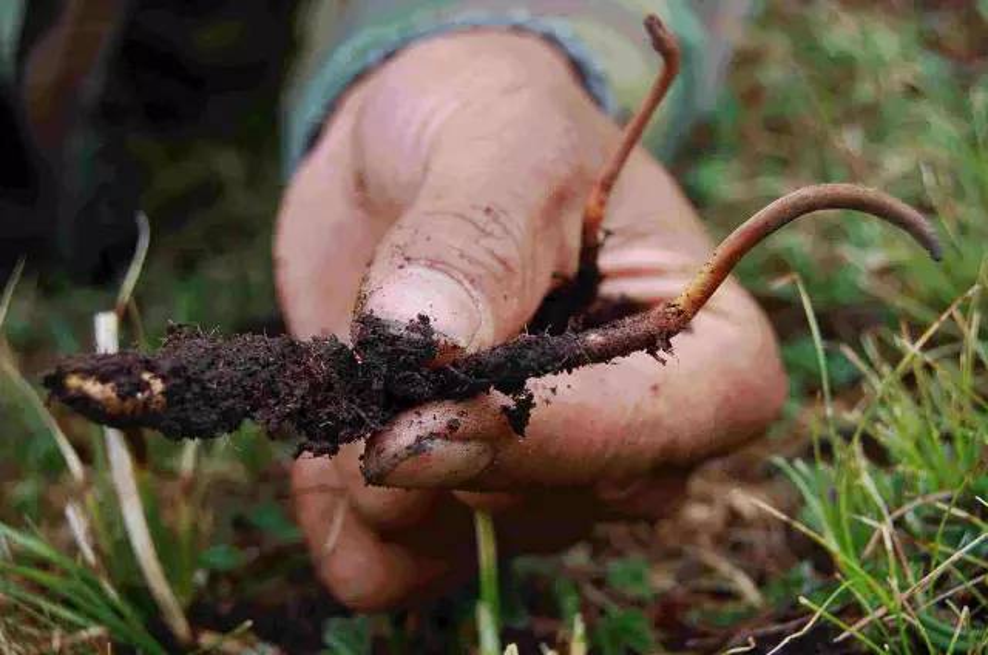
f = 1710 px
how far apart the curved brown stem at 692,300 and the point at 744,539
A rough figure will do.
5 inches
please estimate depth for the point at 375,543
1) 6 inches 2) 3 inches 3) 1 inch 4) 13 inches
4
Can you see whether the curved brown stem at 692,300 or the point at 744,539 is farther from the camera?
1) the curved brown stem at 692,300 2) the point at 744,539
2
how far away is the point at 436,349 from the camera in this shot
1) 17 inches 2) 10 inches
2
